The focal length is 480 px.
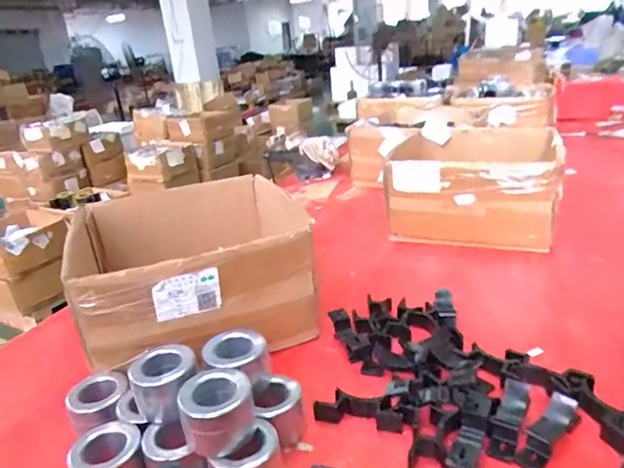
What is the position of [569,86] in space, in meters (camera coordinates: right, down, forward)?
(1.054, -0.606, 1.978)

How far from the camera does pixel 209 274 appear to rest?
61.4cm

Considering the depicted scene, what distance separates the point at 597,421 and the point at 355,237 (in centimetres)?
63.4

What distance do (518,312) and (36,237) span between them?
1.980 metres

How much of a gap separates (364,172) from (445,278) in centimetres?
65.1

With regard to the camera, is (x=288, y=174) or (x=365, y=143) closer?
(x=365, y=143)

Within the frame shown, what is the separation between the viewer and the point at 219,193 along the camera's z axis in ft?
2.933

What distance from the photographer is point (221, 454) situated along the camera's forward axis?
1.553ft

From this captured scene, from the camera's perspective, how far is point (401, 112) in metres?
1.588

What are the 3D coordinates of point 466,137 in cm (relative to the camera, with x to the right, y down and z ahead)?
(37.3, -23.3, 116.7)

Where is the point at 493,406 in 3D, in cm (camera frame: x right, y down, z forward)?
(19.9, 18.9, 53.0)

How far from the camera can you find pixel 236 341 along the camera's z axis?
56.9cm

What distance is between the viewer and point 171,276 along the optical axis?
1.948 ft

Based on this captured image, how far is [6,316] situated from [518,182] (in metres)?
2.425

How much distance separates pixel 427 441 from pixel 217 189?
0.578 metres

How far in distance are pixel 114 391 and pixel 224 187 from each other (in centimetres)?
42.3

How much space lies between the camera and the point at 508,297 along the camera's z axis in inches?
30.71

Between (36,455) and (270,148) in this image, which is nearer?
(36,455)

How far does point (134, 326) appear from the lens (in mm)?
604

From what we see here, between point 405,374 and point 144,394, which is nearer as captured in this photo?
point 144,394

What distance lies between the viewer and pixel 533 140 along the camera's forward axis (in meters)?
1.100

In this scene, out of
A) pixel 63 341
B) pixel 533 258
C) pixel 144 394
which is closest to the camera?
pixel 144 394

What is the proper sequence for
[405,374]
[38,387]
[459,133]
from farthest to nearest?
[459,133]
[38,387]
[405,374]
